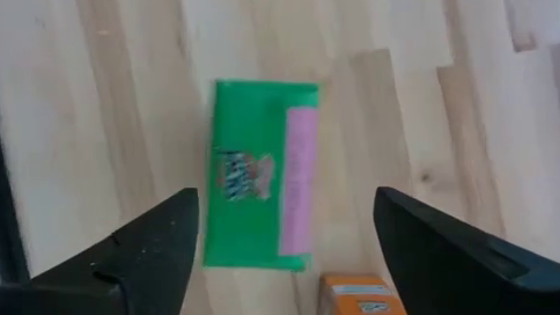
**Question:** relative position of the orange box at (371,314) wrt fingertips in gripper coords
Reply in plain English.
**Answer:** That's 5.2 centimeters right, 10.5 centimeters down and 6.7 centimeters forward.

**Question:** In the left-right direction, how far is the green cereal box at (263,206) from the fingers? Reply in plain English.
**Answer:** 0.9 centimeters left, more or less.

**Question:** Question for the scene: gripper goes 7 centimeters ahead in its facing direction — is the green cereal box at (263,206) still beyond it? (Y/N)
**Answer:** N.

